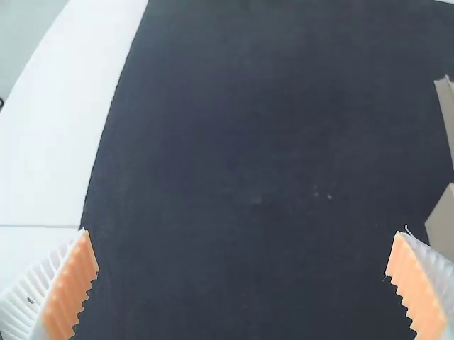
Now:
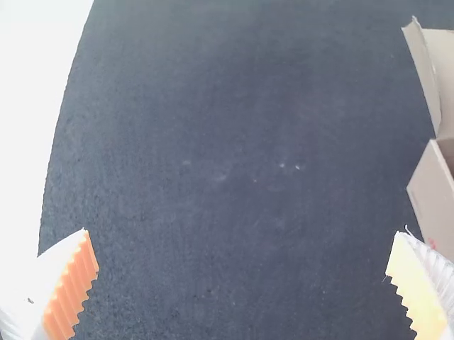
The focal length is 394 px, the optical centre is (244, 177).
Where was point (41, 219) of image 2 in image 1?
[80, 218]
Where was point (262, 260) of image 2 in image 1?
[288, 277]
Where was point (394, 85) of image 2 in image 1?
[420, 127]
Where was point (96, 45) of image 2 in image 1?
[144, 57]
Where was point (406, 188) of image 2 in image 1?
[424, 223]
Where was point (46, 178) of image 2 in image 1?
[88, 180]
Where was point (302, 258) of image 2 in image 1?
[323, 279]
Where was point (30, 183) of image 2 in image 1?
[71, 183]
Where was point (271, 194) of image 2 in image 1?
[301, 219]
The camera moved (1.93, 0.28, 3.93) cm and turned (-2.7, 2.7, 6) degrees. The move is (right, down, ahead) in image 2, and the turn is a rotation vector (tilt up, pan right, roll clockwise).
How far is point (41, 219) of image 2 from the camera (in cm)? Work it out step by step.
Match in image 1: (80, 218)
Lens distortion: too large to triangulate
Depth ≈ 40.1 cm
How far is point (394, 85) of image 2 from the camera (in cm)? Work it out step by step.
Match in image 1: (420, 127)
Lens distortion: too large to triangulate
Depth ≈ 49.7 cm
